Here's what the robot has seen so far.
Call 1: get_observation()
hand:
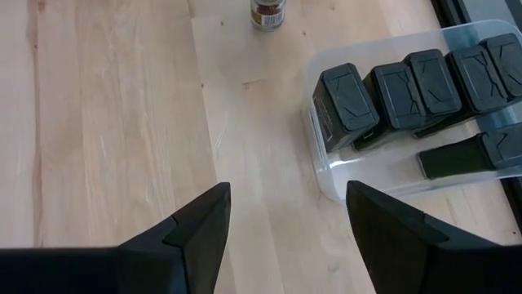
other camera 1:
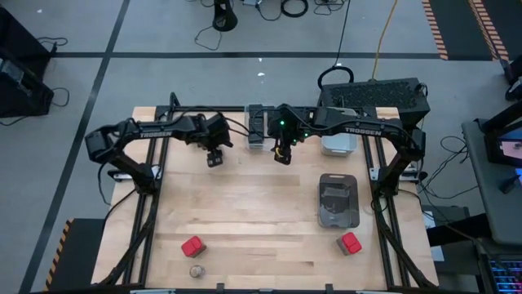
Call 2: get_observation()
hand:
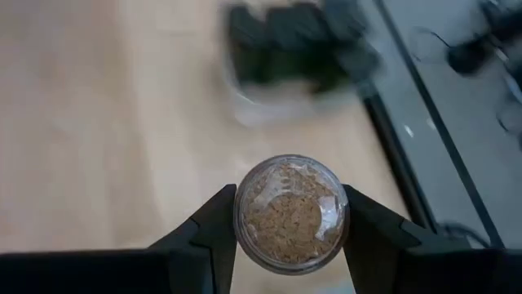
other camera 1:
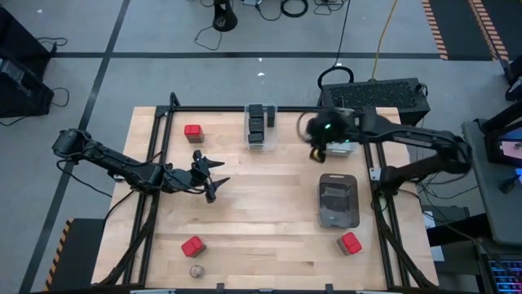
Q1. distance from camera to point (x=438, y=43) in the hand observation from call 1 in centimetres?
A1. Approx. 30.1cm

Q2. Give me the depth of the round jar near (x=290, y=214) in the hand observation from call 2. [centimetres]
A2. Approx. 7.8cm

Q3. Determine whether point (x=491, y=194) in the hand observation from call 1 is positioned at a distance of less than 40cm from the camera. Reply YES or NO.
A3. YES

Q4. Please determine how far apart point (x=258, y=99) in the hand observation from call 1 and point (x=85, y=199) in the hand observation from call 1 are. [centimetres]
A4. Approx. 21.6cm

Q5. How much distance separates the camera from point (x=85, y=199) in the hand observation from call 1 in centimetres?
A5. Approx. 27.9cm

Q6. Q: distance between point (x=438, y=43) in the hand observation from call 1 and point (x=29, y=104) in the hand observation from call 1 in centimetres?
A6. Approx. 47.7cm

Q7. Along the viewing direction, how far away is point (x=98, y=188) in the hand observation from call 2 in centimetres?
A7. Approx. 27.5cm

